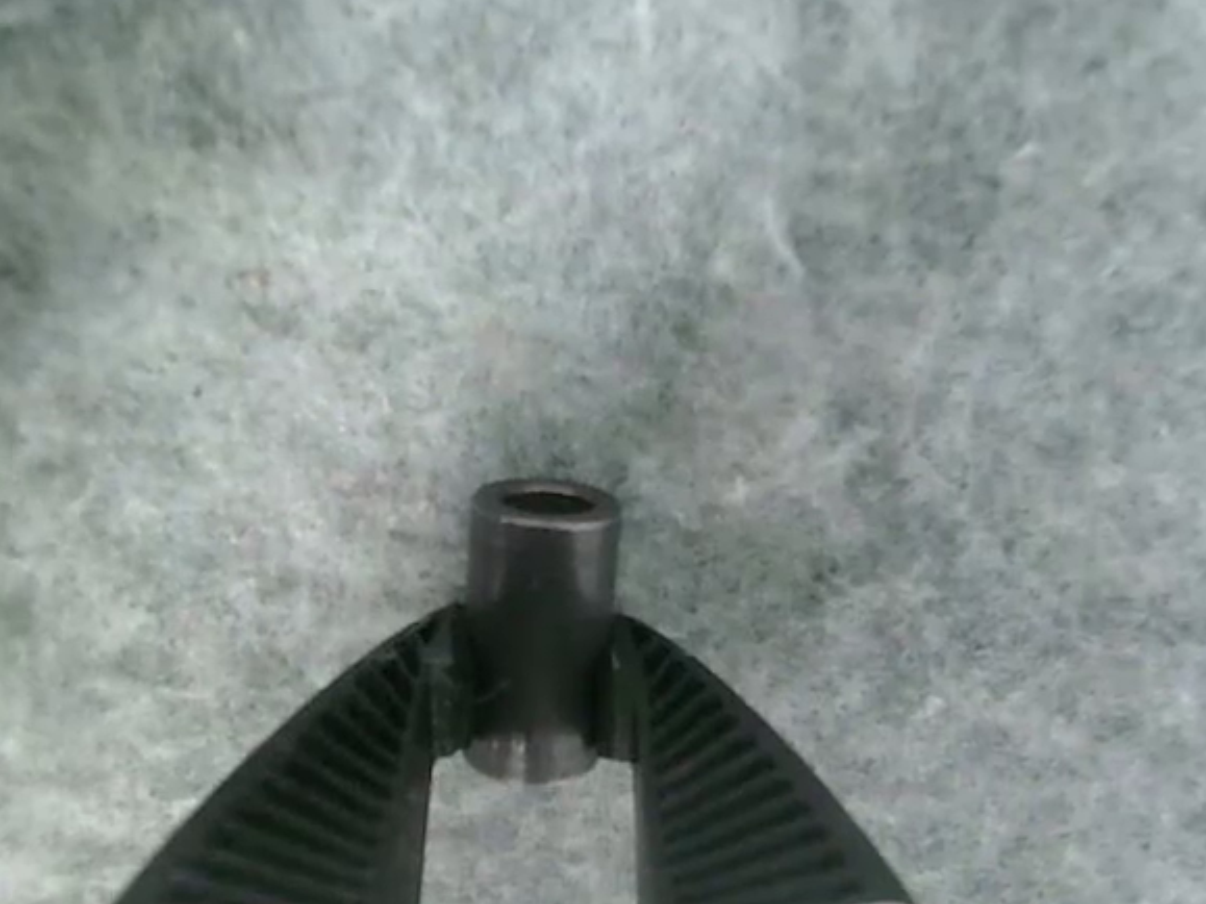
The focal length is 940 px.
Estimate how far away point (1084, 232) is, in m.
0.119
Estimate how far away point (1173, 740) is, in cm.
13.6
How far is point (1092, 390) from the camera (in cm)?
12.4
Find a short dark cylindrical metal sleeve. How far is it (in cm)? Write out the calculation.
Position in the image: (544, 536)
Edges: (530, 782), (547, 482)
Size in the image = √((547 − 530)² + (782 − 482)²) = 300 px
Actual size ≈ 3.8 cm
Distance from the camera = focal length × actual size ÷ size in the image = 940 × 3.8 ÷ 300 = 11.9 cm
